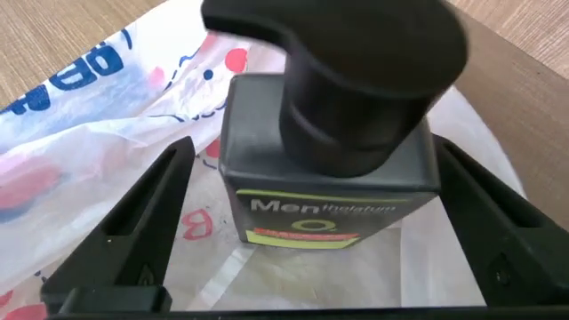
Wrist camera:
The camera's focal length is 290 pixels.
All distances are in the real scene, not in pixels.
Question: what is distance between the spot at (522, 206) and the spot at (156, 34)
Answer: 159mm

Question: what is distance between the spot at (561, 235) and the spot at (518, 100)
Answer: 195mm

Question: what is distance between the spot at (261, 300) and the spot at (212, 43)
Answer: 129mm

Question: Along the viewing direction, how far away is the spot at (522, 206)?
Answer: 80mm

